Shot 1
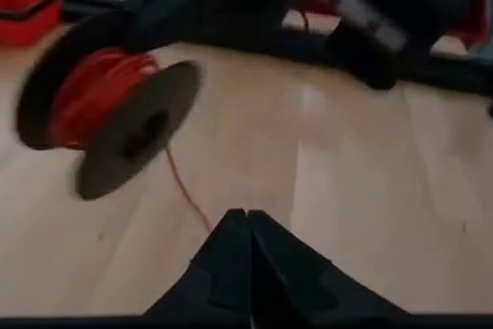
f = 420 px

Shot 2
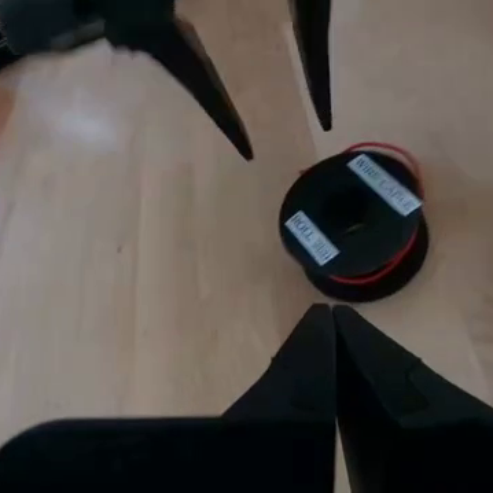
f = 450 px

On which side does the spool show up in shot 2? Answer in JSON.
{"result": "right"}
